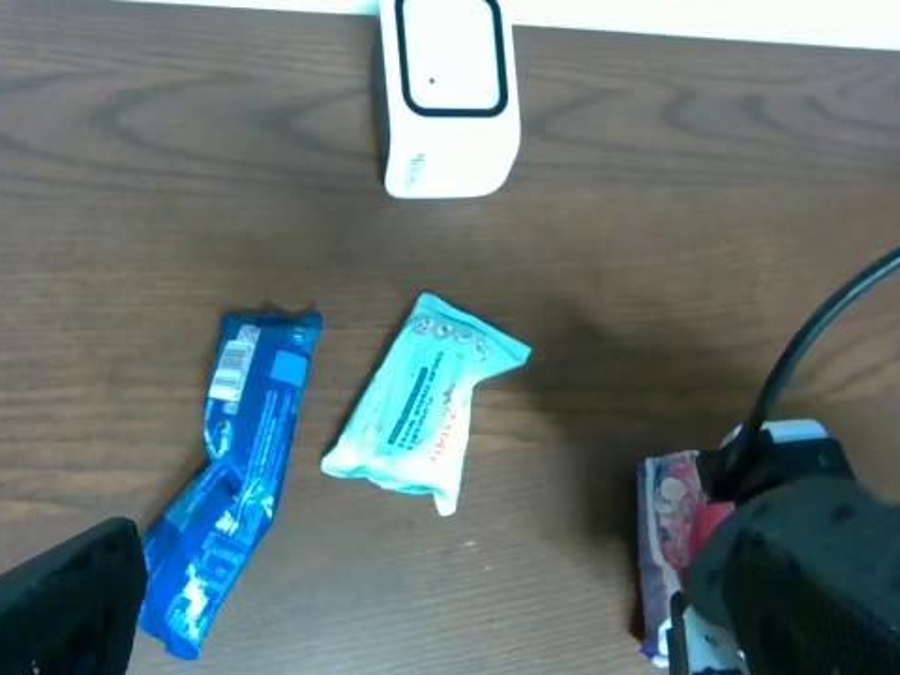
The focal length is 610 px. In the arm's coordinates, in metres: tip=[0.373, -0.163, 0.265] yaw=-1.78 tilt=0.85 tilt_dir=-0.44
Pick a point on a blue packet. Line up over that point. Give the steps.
Blue packet: pixel (203, 540)
Where the gripper would land: (303, 566)
Offset right in the picture: about -0.053 m
Offset up in the picture: about 0.011 m
Picture right, in the arm's axes = (cos(yaw), sin(yaw)) = (cos(-1.78), sin(-1.78)) = (-0.208, -0.978)
Picture up, in the arm's axes = (-sin(yaw), cos(yaw)) = (0.978, -0.208)
Move = offset right * picture right + offset up * picture up = -0.053 * (-0.208, -0.978) + 0.011 * (0.978, -0.208) = (0.022, 0.050) m
Target = tip + move = (0.373, -0.163) + (0.022, 0.050) = (0.395, -0.113) m
Distance to move = sqrt(0.022^2 + 0.050^2) = 0.055 m
Lined up to begin with (within 0.02 m)? 0.055 >= 0.02, so no
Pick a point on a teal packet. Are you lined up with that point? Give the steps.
Teal packet: pixel (402, 441)
Where the gripper would land: (303, 566)
Offset right in the picture: about 0.048 m
Offset up in the picture: about 0.067 m
Picture right, in the arm's axes = (cos(yaw), sin(yaw)) = (cos(-1.78), sin(-1.78)) = (-0.208, -0.978)
Picture up, in the arm's axes = (-sin(yaw), cos(yaw)) = (0.978, -0.208)
Move = offset right * picture right + offset up * picture up = 0.048 * (-0.208, -0.978) + 0.067 * (0.978, -0.208) = (0.056, -0.061) m
Target = tip + move = (0.373, -0.163) + (0.056, -0.061) = (0.429, -0.224) m
Distance to move = sqrt(0.056^2 + (-0.061)^2) = 0.083 m
Lined up (within 0.02 m)? 0.083 >= 0.02, so no
